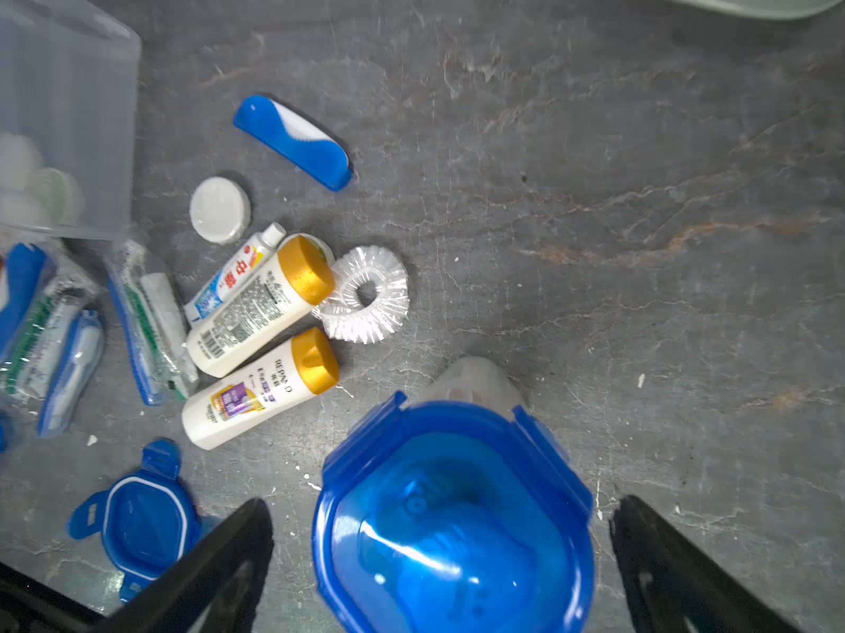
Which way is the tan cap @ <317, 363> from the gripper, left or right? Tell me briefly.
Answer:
I'm going with left.
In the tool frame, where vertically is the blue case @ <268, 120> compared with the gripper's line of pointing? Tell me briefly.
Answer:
Roughly 91 mm up.
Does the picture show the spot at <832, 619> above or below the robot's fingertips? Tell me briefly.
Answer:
The spot at <832, 619> appears below the robot's fingertips in the picture.
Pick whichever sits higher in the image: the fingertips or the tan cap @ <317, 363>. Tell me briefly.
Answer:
In the image, the tan cap @ <317, 363> appears higher than the fingertips.
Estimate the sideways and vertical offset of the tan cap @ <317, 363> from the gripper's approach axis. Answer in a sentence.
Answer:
The gripper should go 88 mm to the left and 49 mm down.
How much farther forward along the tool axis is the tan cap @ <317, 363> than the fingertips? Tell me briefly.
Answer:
140 mm along the approach axis.
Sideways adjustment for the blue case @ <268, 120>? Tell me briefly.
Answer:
Close to 130 mm to the left.
